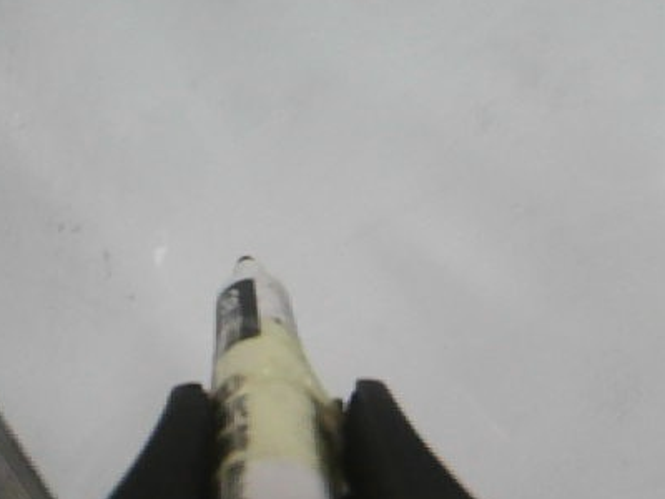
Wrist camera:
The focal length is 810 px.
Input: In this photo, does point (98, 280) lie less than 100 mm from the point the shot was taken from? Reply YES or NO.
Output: NO
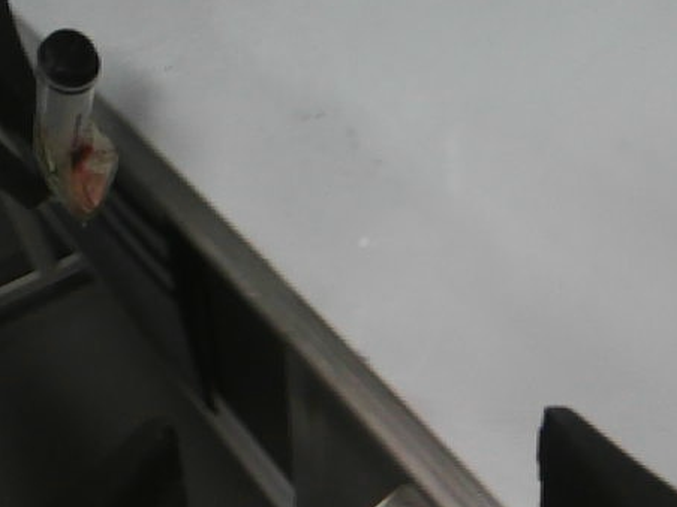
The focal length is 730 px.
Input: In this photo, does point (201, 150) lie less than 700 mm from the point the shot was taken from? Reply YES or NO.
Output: YES
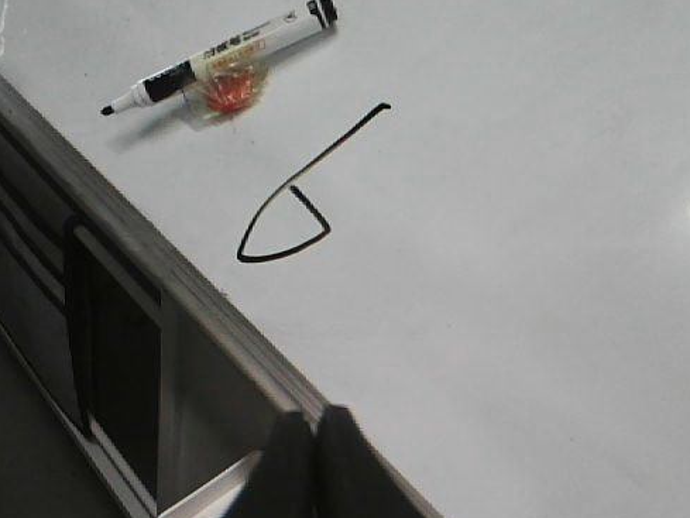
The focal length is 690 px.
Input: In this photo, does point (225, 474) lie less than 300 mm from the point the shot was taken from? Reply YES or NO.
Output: NO
